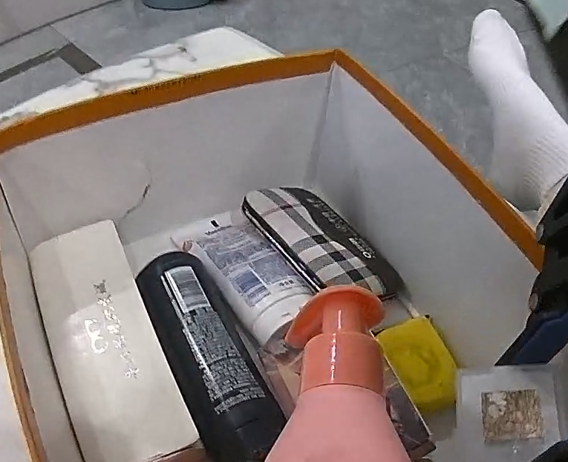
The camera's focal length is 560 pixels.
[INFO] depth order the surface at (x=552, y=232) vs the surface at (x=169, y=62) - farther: surface at (x=169, y=62)
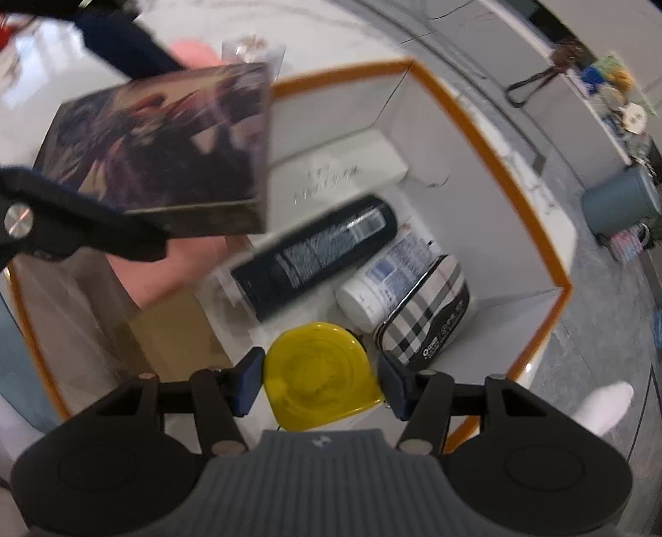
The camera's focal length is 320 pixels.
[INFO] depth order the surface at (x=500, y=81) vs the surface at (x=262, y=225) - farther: surface at (x=500, y=81)
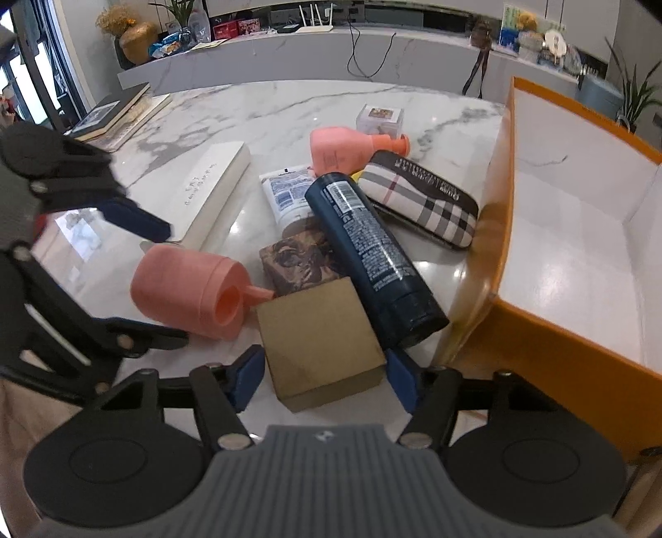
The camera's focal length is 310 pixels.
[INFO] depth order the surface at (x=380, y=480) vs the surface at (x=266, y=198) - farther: surface at (x=266, y=198)
